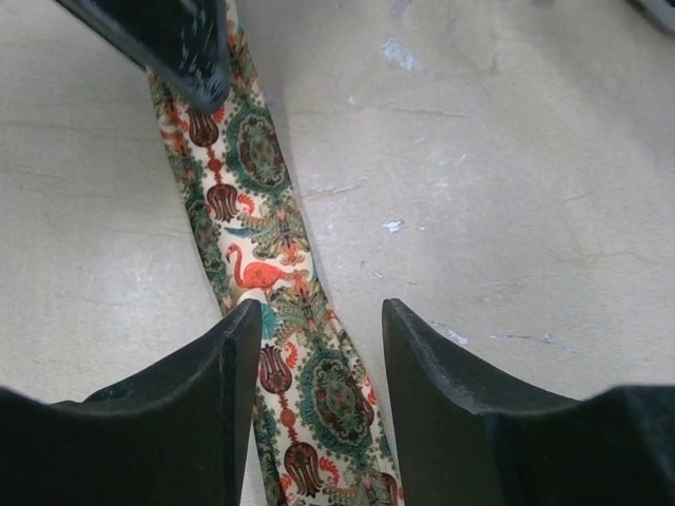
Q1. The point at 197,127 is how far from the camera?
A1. ~0.194 meters

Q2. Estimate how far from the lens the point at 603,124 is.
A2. ~0.216 meters

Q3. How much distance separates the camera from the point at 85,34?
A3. ~0.224 meters

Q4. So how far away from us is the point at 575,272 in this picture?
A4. ~0.197 meters

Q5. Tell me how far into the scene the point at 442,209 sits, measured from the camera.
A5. ~0.203 meters

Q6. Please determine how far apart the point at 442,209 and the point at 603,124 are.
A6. ~0.089 meters

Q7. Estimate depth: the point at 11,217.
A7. ~0.198 meters

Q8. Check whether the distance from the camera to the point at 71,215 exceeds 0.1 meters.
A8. yes

